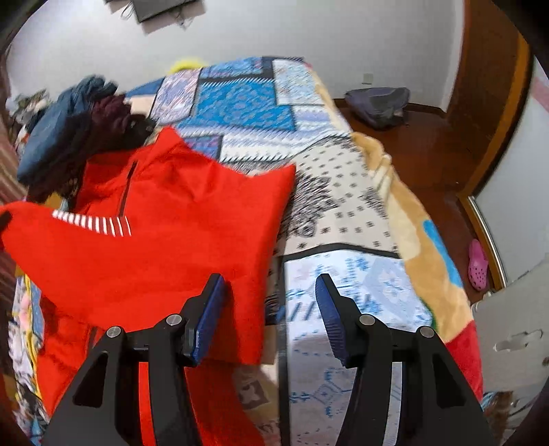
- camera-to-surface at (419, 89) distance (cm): 109.2
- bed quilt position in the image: (247, 103)
